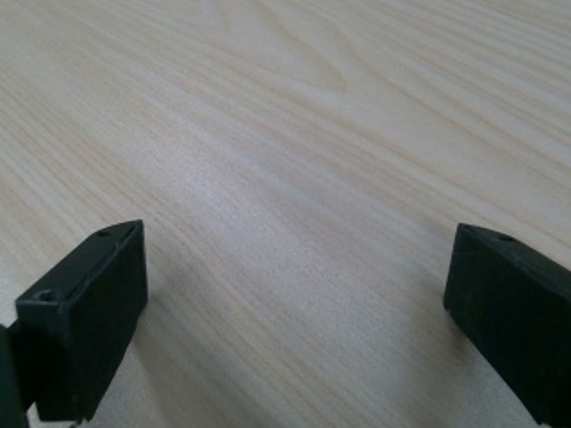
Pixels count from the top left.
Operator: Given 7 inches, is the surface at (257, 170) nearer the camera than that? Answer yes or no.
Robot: yes
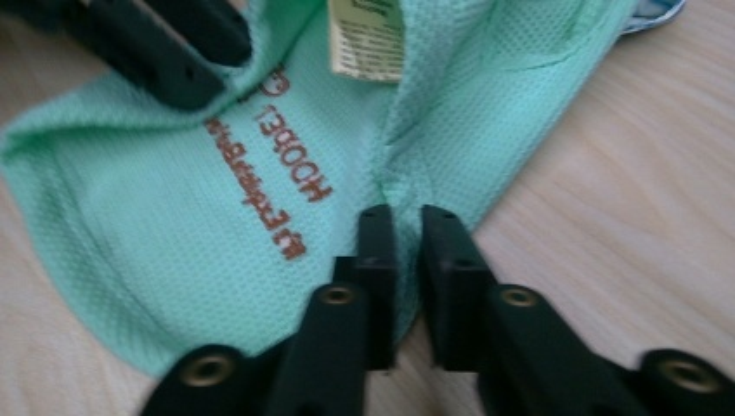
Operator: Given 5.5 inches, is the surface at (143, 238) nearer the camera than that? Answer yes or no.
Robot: yes
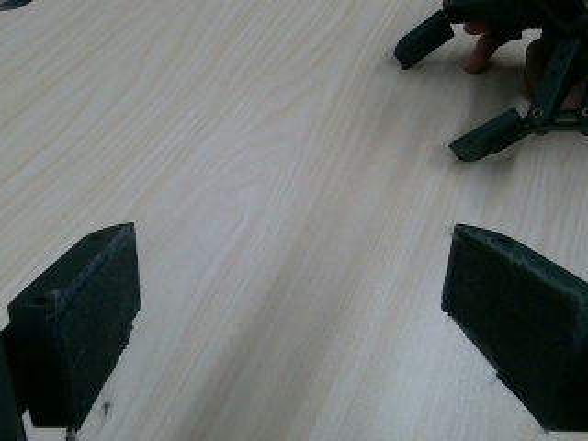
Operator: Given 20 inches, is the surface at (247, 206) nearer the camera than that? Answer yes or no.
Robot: yes
